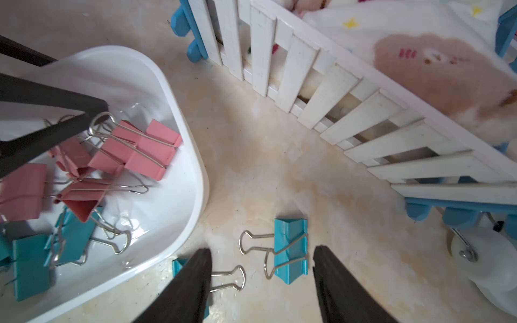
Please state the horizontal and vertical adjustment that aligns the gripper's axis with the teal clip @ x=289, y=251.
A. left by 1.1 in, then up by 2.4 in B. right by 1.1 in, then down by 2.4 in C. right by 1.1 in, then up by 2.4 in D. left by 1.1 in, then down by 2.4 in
B
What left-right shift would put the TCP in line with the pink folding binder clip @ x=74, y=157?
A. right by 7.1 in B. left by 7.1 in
B
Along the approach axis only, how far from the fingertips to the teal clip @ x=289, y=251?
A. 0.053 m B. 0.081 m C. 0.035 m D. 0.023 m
A
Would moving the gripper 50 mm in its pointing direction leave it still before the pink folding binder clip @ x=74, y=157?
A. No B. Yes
B
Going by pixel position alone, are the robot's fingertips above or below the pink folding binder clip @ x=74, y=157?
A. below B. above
A
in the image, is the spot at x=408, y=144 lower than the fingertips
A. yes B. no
B
